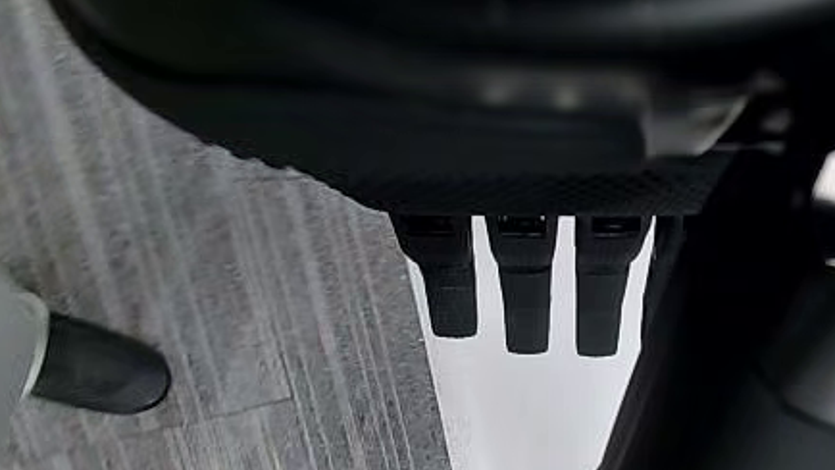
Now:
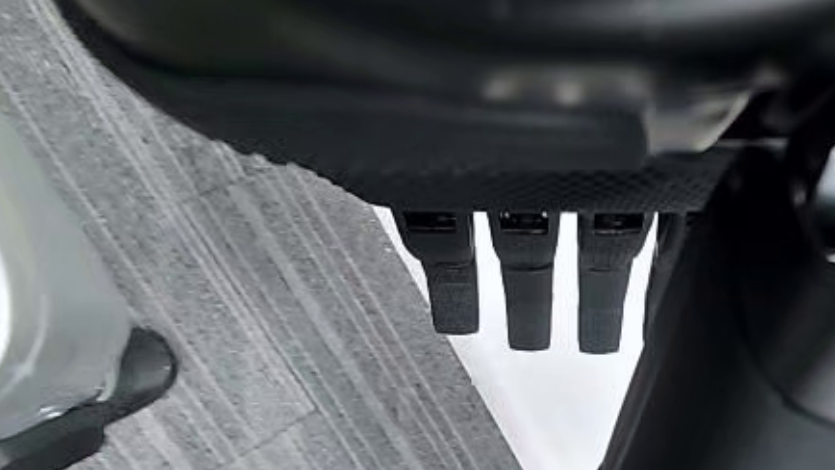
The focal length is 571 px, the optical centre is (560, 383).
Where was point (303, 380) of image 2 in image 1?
[288, 368]
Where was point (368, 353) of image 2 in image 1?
[355, 361]
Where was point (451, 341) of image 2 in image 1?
[432, 367]
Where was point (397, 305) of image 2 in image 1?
[395, 326]
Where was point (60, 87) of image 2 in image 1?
hidden
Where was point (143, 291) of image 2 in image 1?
[172, 243]
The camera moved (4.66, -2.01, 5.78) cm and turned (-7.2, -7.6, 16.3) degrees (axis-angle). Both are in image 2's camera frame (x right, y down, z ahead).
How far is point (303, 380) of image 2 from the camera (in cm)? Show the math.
Match in image 1: (288, 368)
Lens distortion: small
Corrected for the turn = (288, 368) rotated by (7.2, 7.6, -16.3) degrees = (371, 362)
Disparity in x = 371 - 303 = 68 px
Pixels from centre = 371 - 560 = -189 px
Depth = (focal length * move right - pixels from centre * move ahead) / disparity = (571 * 4.66 - (-189) * 5.78) / 68 = (2660.86 - (-1092.42)) / 68 = 3753.28 / 68 = 55.2 cm
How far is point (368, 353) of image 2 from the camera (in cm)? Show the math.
Match in image 1: (355, 361)
Lens distortion: small
Corrected for the turn = (355, 361) rotated by (7.2, 7.6, -16.3) degrees = (427, 338)
Disparity in x = 427 - 368 = 59 px
Pixels from centre = 427 - 560 = -133 px
Depth = (focal length * move right - pixels from centre * move ahead) / disparity = (571 * 4.66 - (-133) * 5.78) / 59 = (2660.86 - (-768.74)) / 59 = 3429.6 / 59 = 58.1 cm
